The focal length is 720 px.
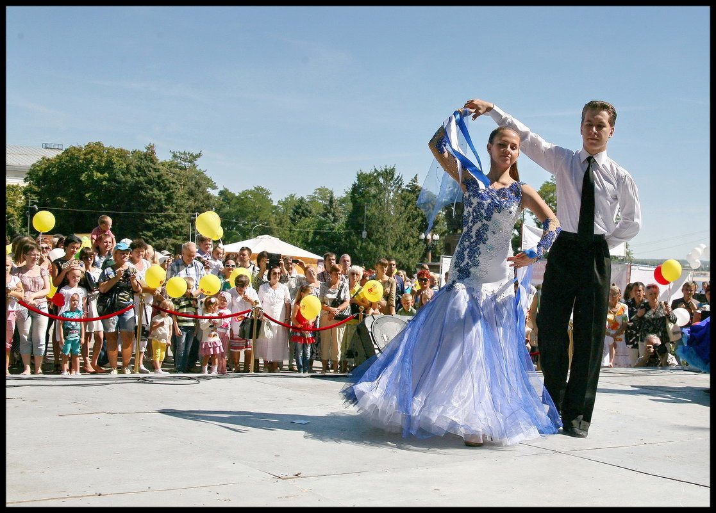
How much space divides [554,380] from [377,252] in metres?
66.3

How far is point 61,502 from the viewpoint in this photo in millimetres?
3211

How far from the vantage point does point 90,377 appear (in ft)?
25.7

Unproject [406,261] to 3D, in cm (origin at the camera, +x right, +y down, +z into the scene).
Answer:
(483, 51, 7094)

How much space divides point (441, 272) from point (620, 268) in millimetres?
5644

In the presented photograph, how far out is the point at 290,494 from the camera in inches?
136

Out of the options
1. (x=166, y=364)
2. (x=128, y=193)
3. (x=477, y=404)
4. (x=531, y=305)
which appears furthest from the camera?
(x=128, y=193)

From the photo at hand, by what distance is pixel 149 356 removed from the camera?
1070cm

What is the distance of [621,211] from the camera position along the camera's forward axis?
5469 mm

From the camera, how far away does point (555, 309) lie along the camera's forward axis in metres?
5.51

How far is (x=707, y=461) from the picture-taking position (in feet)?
15.0

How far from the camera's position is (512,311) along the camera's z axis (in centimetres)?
523

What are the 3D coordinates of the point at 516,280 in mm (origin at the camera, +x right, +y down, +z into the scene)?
(1174, 181, 5309)

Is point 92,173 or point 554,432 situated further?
point 92,173

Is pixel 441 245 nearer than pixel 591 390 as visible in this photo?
No

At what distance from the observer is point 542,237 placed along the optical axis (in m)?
5.09

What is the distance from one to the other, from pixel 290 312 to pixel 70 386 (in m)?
4.17

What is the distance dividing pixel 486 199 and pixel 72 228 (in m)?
72.7

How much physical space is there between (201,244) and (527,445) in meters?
7.50

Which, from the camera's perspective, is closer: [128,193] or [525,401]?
[525,401]

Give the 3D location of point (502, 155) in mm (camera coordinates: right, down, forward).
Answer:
(1062, -738, 5250)

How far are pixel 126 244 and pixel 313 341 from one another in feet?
9.65

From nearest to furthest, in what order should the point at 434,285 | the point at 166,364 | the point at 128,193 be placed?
1. the point at 166,364
2. the point at 434,285
3. the point at 128,193
